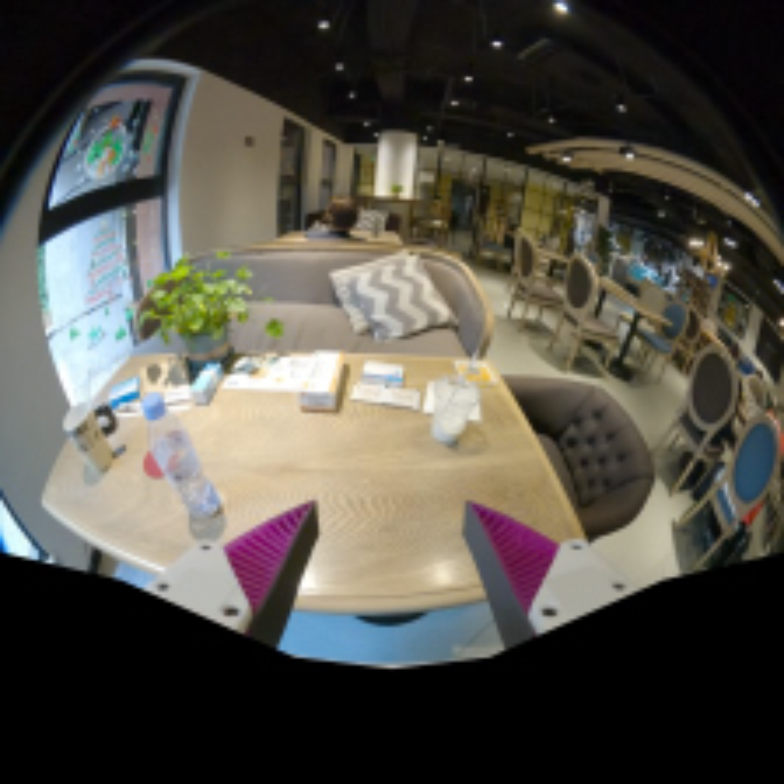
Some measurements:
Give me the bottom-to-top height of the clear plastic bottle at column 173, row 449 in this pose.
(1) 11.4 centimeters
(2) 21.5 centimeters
2
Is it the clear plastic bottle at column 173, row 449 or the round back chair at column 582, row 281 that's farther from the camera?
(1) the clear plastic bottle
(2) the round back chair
2
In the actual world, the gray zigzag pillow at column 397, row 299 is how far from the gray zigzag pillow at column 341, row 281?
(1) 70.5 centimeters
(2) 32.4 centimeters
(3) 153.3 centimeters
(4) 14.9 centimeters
2
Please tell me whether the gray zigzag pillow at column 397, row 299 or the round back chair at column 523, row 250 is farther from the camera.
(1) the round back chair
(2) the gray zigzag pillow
1
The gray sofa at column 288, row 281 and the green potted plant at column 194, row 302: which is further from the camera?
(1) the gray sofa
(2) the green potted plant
1
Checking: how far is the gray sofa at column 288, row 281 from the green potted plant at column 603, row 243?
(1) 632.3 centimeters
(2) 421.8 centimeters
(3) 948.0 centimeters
1
